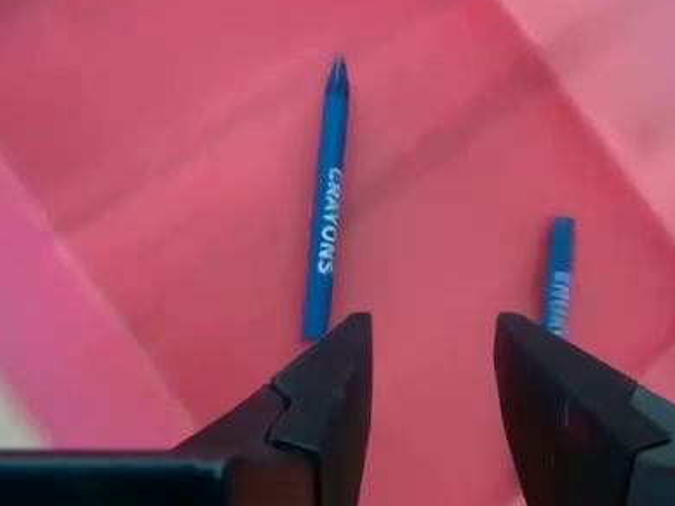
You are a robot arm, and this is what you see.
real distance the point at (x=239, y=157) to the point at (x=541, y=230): 10.3 cm
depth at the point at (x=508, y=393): 9.5 cm
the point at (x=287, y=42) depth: 18.6 cm
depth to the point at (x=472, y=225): 18.5 cm
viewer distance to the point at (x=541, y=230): 18.7 cm
